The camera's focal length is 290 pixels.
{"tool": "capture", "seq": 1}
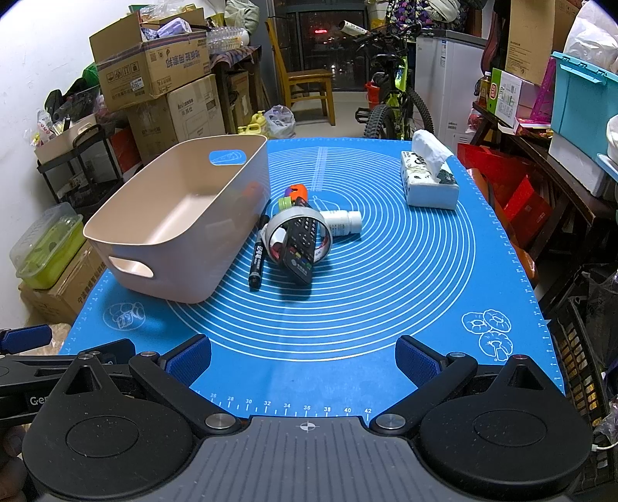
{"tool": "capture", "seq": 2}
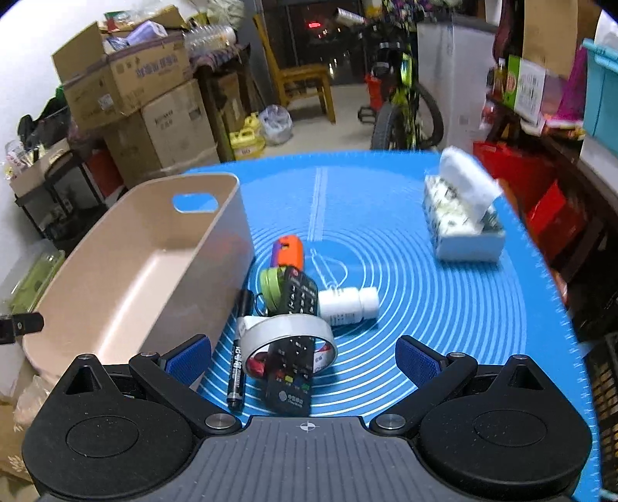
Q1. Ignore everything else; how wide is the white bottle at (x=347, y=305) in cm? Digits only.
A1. 3.7

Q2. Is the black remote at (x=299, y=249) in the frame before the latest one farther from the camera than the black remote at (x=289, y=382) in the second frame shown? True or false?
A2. true

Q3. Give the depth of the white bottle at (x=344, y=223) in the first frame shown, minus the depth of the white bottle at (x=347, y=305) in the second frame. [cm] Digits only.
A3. 12.1

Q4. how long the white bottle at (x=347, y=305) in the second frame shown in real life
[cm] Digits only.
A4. 6.0

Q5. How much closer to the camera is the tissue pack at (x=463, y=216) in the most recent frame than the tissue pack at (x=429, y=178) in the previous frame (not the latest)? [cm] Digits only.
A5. 11.9

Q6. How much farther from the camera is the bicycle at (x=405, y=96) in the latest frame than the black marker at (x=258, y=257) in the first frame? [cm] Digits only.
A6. 46.2

